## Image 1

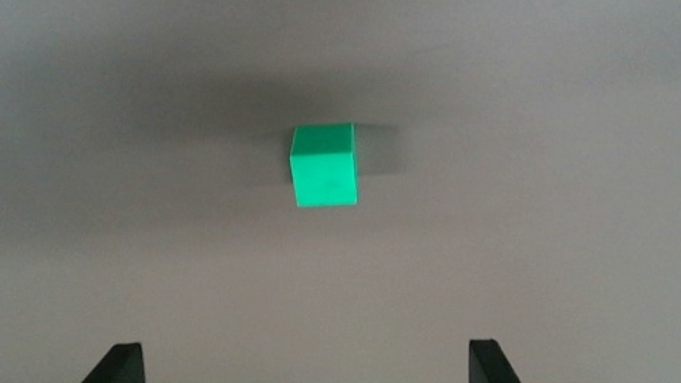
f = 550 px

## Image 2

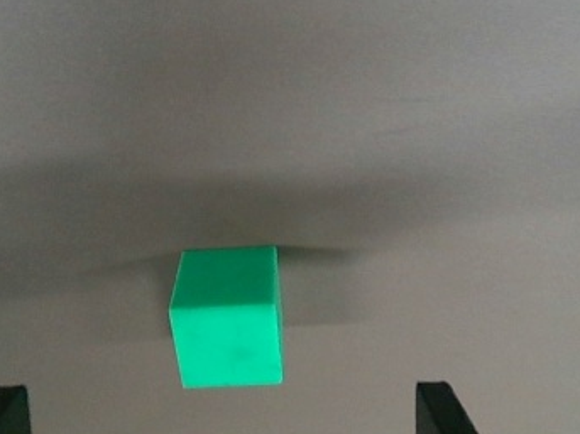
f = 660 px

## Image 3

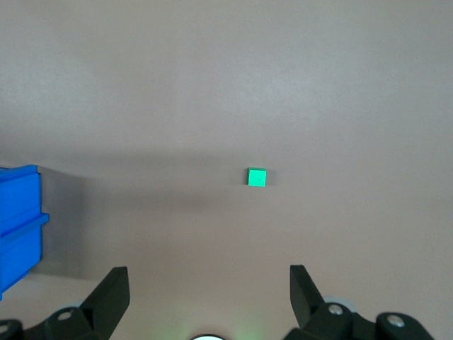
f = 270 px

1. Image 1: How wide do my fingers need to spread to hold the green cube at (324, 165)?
Probably around 0.039 m.
